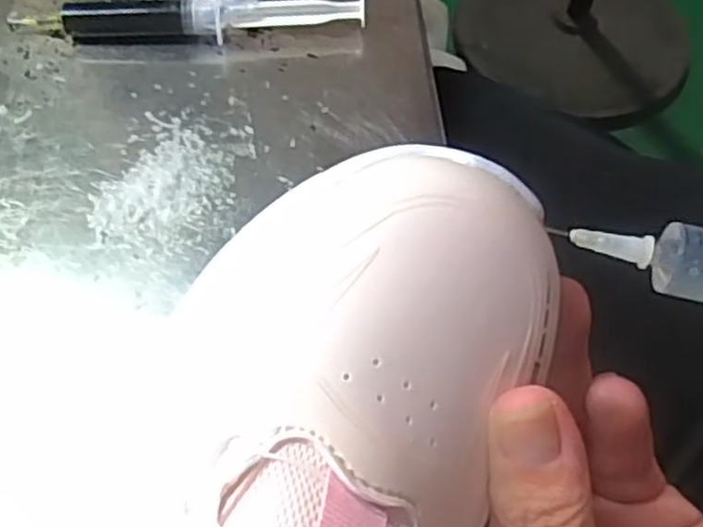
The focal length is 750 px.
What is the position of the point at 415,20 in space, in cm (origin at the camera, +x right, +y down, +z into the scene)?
(3.2, -12.2, 37.1)

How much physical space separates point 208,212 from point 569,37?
1094 millimetres

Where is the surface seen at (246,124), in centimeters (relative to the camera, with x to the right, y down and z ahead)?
(-4.8, -6.4, 33.7)

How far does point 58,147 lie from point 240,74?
0.295ft

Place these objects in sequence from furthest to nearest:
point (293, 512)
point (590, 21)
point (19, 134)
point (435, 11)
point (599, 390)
point (590, 21), point (435, 11), point (19, 134), point (599, 390), point (293, 512)

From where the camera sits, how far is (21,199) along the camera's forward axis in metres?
0.313

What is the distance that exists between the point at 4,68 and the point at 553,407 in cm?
30.5

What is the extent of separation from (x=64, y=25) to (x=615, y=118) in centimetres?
103.4

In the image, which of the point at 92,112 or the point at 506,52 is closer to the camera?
the point at 92,112

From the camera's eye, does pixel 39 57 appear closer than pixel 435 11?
Yes

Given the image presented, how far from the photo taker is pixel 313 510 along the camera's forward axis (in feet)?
0.444

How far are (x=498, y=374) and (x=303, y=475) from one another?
52 millimetres

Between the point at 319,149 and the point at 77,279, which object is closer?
the point at 77,279

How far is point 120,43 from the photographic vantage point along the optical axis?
0.355 m

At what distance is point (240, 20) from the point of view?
351 mm

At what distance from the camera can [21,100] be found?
1.108ft

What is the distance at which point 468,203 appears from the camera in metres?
0.159

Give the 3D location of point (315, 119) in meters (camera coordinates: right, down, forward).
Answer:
(-0.017, -0.066, 0.338)

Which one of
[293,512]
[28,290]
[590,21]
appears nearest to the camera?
[293,512]

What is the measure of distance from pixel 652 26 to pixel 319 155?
1123mm

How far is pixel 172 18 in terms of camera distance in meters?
0.349

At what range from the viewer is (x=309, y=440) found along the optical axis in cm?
14.2

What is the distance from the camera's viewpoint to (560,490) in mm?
166
